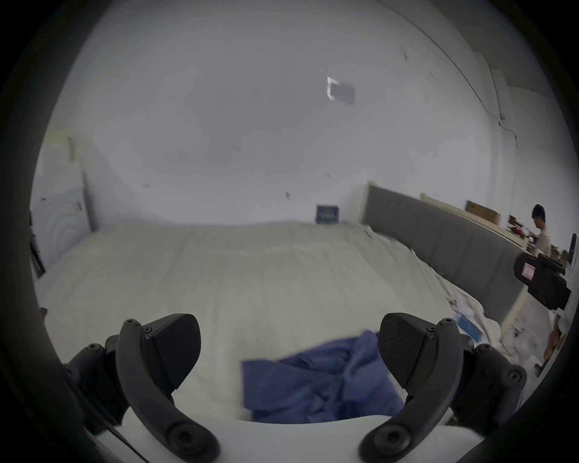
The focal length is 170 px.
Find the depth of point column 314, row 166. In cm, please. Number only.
108.8
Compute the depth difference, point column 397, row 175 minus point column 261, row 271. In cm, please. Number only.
65.5
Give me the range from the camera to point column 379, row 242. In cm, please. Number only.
88.2
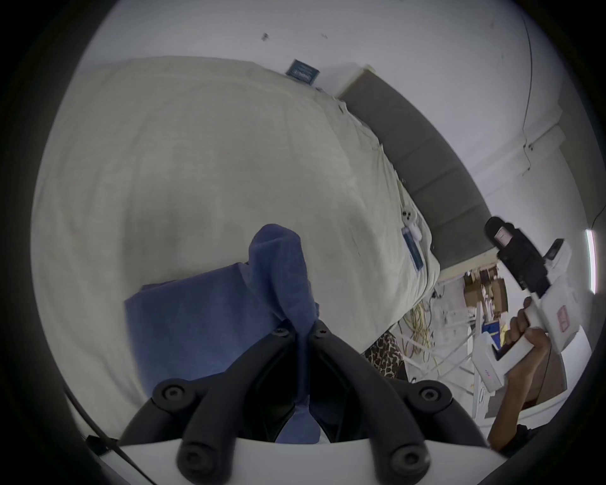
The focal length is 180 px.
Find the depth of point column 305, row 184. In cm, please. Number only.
35.8
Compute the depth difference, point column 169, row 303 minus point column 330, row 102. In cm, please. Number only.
-58.6
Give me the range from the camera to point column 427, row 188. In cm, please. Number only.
56.9
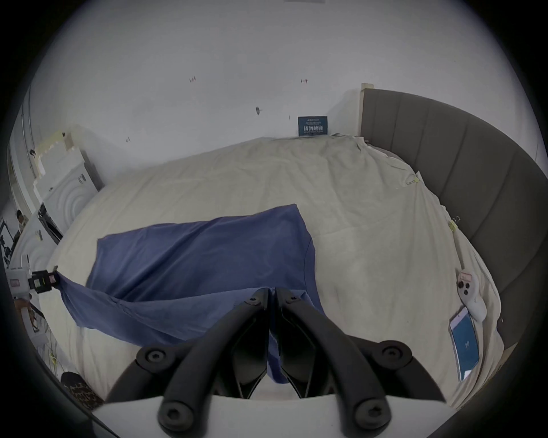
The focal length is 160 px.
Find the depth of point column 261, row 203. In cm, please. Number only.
39.8
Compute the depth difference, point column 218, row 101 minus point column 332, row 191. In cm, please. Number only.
32.3
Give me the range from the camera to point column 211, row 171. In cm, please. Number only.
59.0
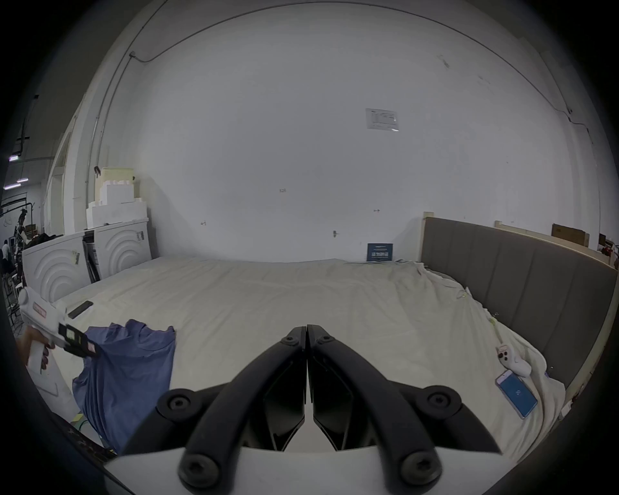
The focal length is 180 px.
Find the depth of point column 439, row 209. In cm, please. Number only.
106.3
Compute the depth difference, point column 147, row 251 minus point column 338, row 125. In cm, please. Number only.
17.6
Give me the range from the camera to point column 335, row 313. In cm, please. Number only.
57.3
